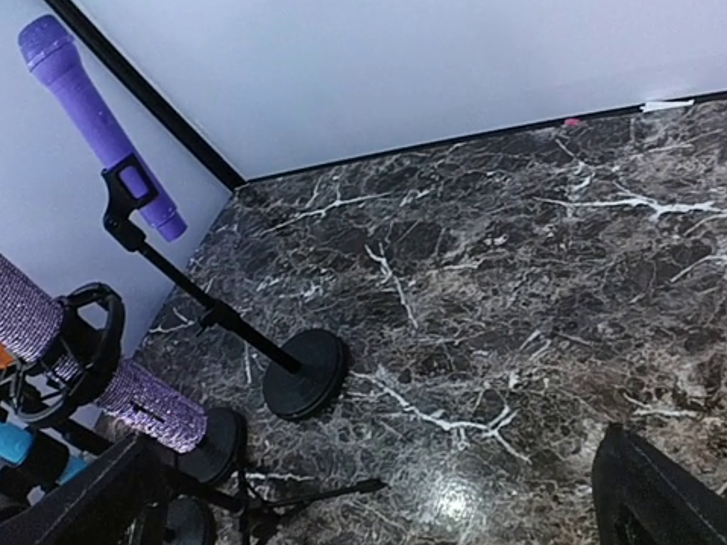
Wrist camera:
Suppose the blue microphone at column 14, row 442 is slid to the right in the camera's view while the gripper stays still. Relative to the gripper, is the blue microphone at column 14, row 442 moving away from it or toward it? toward it
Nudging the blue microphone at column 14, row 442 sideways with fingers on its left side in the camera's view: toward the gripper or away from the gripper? toward the gripper
